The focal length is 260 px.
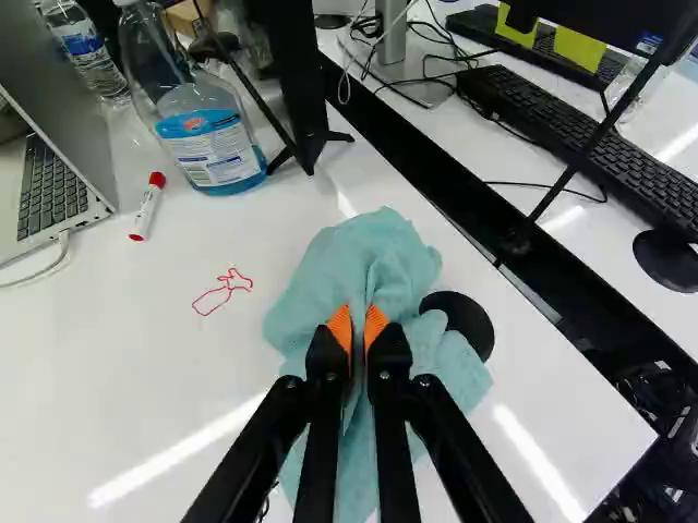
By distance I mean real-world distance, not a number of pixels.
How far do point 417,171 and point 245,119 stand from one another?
264mm

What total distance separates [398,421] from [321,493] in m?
0.038

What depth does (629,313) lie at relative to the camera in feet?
0.965

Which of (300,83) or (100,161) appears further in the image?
(100,161)

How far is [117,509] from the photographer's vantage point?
0.214m

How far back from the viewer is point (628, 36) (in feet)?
0.931

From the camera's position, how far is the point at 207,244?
0.347m

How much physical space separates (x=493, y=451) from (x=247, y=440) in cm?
23.5

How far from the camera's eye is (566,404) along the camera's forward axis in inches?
9.84

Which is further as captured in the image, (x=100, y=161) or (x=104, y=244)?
(x=100, y=161)

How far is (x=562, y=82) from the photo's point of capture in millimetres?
501

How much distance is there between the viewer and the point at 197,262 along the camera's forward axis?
334 mm

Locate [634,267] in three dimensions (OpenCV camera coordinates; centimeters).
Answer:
(33.6, -0.5, 31.2)

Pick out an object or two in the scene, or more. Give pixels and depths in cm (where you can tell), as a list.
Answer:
- rounded black mouse [668, 260]
- white marker [147, 208]: 36.2 cm
- clear plastic spray bottle [213, 143]
- open laptop [55, 185]
- towel [376, 256]

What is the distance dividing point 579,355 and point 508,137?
0.347 meters

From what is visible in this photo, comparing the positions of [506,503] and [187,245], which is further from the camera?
[187,245]

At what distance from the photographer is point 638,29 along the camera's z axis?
0.274m

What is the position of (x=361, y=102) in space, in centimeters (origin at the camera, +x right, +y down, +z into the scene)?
(0.4, -34.1, 52.4)
